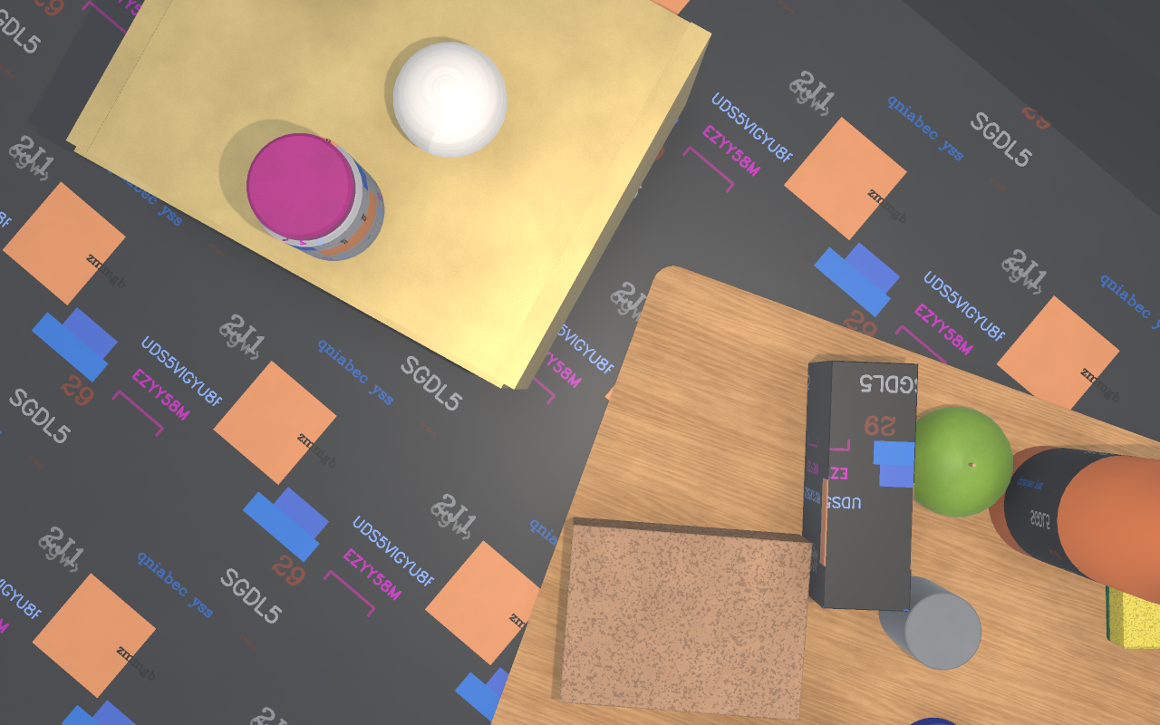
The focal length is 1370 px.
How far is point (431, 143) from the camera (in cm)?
81.1
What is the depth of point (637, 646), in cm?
100.4
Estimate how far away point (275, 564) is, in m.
1.071
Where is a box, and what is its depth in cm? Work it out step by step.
Position in the image: (686, 619)
Edge pixels: (566, 609), (805, 628)
Size in pixels = sqrt((805 - 566)**2 + (628 - 609)**2) = 240 px
Physical size ~ 17.6 cm
Depth = focal length * physical size / size in pixels = 1370 * 17.6 / 240 = 100.5 cm
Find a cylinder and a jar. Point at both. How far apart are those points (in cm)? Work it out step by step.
Cylinder: at (934, 626), depth ~ 98.0 cm
Jar: at (314, 197), depth ~ 74.7 cm
Offset in the image plane ~ 48.6 cm
Depth offset = 98.0 - 74.7 = 23.3 cm
Total distance = sqrt(offset in the image plane**2 + depth offset**2) = sqrt(48.6**2 + 23.3**2) = 53.9 cm
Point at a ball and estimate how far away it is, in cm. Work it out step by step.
Position in the image: (449, 100)
Edge pixels: (393, 99), (507, 99)
Size in pixels = 507 - 393 = 114 px
Physical size ~ 6.7 cm
Depth = focal length * physical size / size in pixels = 1370 * 6.7 / 114 = 80.5 cm
